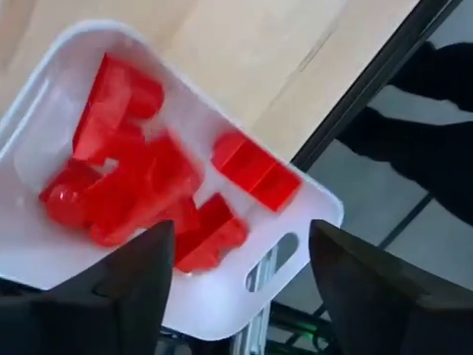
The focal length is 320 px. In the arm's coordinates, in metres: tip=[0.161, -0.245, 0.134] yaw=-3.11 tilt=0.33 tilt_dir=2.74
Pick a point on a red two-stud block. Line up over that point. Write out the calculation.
Red two-stud block: pixel (254, 171)
Spot straight below the gripper: (173, 121)
Error right in the image ~ 0.047 m
Error up in the image ~ -0.029 m
Image right, in the arm's axes = (cos(yaw), sin(yaw)) = (cos(-3.11), sin(-3.11)) = (-1.000, -0.032)
Image up, in the arm's axes = (-sin(yaw), cos(yaw)) = (0.032, -1.000)
Move = error right * image right + error up * image up = 0.047 * (-1.000, -0.032) + (-0.029) * (0.032, -1.000) = (-0.048, 0.027) m
New position = tip + move = (0.161, -0.245) + (-0.048, 0.027) = (0.113, -0.218) m
Distance to move = sqrt((-0.048)**2 + 0.027**2) = 0.055 m
Lined up before moving (within 0.02 m)? 0.055 >= 0.02, so no
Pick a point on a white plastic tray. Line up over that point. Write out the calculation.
White plastic tray: pixel (4, 240)
Spot straight below the gripper: (173, 121)
Error right in the image ~ -0.102 m
Error up in the image ~ -0.036 m
Image right, in the arm's axes = (cos(yaw), sin(yaw)) = (cos(-3.11), sin(-3.11)) = (-1.000, -0.032)
Image up, in the arm's axes = (-sin(yaw), cos(yaw)) = (0.032, -1.000)
Move = error right * image right + error up * image up = -0.102 * (-1.000, -0.032) + (-0.036) * (0.032, -1.000) = (0.101, 0.039) m
New position = tip + move = (0.161, -0.245) + (0.101, 0.039) = (0.262, -0.206) m
Distance to move = sqrt(0.101**2 + 0.039**2) = 0.108 m
Lined up before moving (within 0.02 m)? 0.108 >= 0.02, so no
